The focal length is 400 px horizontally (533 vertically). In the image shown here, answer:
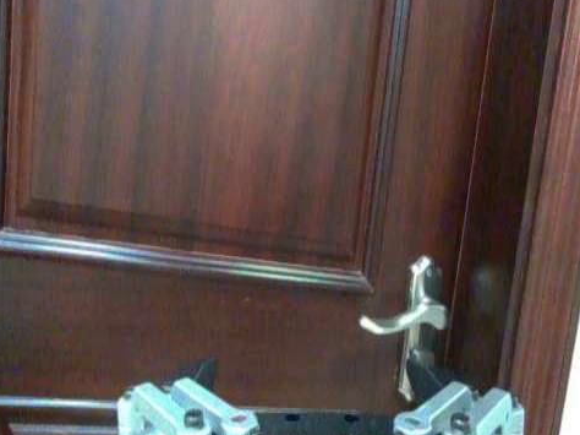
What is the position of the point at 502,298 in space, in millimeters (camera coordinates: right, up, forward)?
(248, -71, 454)

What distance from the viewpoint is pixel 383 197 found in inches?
19.87

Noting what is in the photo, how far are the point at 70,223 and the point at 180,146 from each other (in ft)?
0.445

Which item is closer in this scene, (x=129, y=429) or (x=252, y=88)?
(x=129, y=429)

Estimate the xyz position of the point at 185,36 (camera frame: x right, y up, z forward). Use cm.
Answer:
(-11.5, 15.0, 44.6)

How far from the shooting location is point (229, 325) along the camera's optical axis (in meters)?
0.479

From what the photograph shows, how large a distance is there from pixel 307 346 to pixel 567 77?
1.204ft

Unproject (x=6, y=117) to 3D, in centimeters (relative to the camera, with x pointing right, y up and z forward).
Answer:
(-29.5, 7.8, 41.7)

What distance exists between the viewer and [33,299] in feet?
1.423

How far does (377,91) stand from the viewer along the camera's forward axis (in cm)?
49.2

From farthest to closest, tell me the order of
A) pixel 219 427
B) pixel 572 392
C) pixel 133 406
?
pixel 572 392
pixel 133 406
pixel 219 427

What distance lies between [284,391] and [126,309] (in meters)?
0.206

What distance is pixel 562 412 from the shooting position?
17.05 inches

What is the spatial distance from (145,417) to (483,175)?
468 millimetres

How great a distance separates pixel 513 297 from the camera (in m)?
0.441

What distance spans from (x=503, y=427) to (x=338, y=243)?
1.190 ft

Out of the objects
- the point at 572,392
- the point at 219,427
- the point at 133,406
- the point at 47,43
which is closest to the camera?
the point at 219,427

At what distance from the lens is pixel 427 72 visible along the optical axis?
19.78 inches

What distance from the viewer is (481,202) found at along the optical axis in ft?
1.627

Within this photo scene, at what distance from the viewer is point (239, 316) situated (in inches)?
18.93

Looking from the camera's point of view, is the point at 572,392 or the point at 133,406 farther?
the point at 572,392

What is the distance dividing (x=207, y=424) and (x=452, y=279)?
469 millimetres

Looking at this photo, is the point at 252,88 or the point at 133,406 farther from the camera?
the point at 252,88
